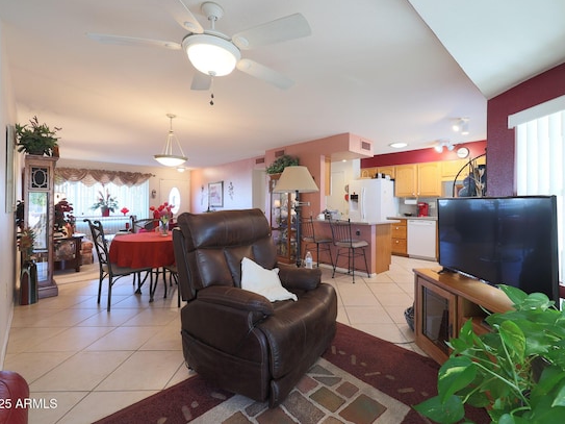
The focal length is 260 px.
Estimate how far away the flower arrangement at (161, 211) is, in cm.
359.0
